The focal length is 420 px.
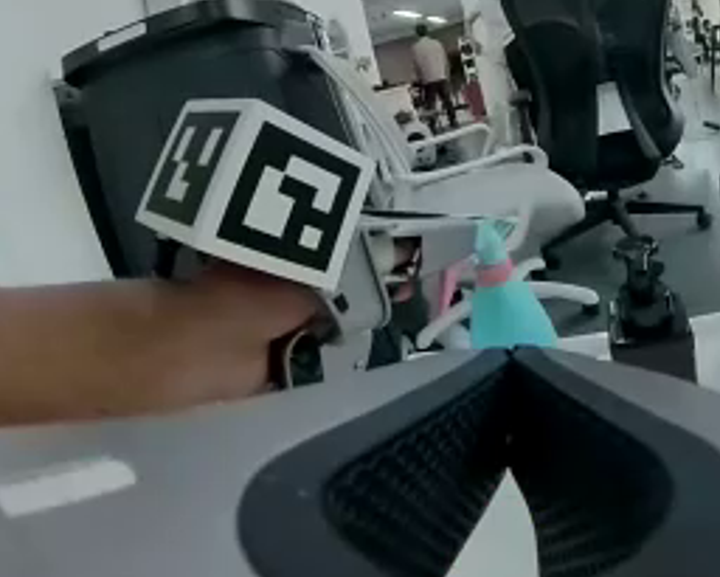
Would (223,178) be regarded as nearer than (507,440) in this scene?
No

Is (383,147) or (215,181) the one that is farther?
(383,147)

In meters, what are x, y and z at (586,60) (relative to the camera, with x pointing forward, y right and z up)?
(0.933, 0.604, 0.611)

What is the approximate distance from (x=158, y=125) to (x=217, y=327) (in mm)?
818

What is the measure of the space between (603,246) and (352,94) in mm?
1084

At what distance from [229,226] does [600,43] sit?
46.00 inches

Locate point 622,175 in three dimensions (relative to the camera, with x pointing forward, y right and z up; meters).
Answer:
(1.063, 0.765, 0.299)

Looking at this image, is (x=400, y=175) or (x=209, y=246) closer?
(x=209, y=246)

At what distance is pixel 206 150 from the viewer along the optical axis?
0.588 feet

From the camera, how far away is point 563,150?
112.1cm

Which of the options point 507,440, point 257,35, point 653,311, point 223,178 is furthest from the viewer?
point 257,35

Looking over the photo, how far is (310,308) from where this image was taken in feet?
0.700

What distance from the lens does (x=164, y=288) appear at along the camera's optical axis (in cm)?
21.5

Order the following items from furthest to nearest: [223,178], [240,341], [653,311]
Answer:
1. [653,311]
2. [240,341]
3. [223,178]

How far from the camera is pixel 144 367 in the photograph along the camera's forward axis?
0.202m

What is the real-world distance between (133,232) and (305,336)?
0.918m

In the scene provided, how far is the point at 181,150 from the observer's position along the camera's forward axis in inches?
7.65

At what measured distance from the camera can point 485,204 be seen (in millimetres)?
884

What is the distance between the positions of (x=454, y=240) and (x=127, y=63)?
0.878 metres

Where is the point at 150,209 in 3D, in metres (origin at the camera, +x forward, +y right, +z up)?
(0.200, -0.097, 0.031)

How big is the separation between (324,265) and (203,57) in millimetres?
800

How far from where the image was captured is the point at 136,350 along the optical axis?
0.203m

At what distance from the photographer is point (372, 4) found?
16.709 ft
